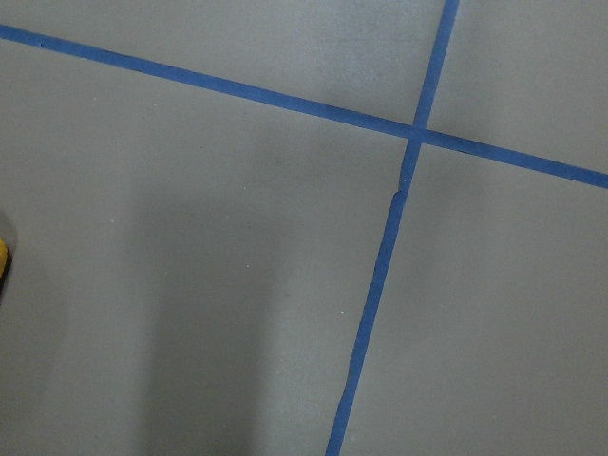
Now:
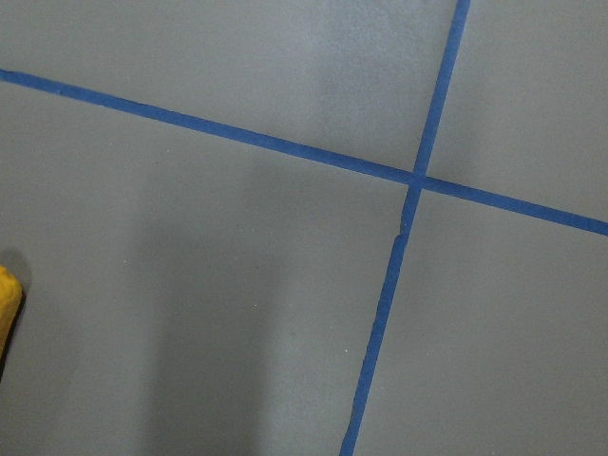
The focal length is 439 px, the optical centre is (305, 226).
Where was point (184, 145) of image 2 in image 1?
[172, 99]
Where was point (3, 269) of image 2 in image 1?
out of view
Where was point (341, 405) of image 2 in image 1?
[338, 367]
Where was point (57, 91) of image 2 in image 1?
[38, 43]
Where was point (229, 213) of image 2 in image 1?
[220, 170]
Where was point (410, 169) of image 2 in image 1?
[410, 122]
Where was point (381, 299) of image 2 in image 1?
[379, 259]
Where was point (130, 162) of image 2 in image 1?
[116, 118]
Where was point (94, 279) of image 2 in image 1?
[82, 240]
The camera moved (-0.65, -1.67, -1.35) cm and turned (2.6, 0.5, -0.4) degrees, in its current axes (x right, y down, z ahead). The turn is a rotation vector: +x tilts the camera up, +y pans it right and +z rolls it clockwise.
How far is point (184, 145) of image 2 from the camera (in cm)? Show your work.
Same point in image 1: (172, 99)
Lens distortion: small
Without the rotation = (172, 99) rotated by (-2.6, -0.5, 0.4) degrees = (170, 119)
Shift in y = 119 - 145 = -26 px
Pixels from centre = 119 - 226 = -107 px
Depth = (focal length × move down - pixels from centre × move ahead) / shift = (439 × (-1.67) - (-107) × (-1.35)) / (-26) = (-733.13 - 144.45) / (-26) = -877.58 / (-26) = 33.8 cm
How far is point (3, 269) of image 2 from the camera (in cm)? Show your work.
Same point in image 1: out of view, so can't triangulate
Estimated depth ≈ 32.9 cm
